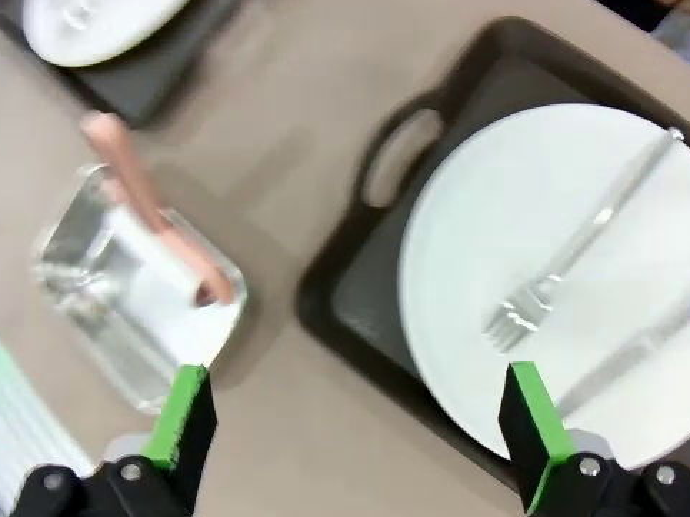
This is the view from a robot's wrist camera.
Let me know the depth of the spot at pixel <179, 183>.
approximately 42.6cm
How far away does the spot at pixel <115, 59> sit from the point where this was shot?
approximately 46.0cm
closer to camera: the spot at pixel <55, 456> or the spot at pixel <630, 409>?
the spot at pixel <630, 409>
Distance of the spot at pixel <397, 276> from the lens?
approximately 37.3cm
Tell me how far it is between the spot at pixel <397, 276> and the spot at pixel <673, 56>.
approximately 29.2cm
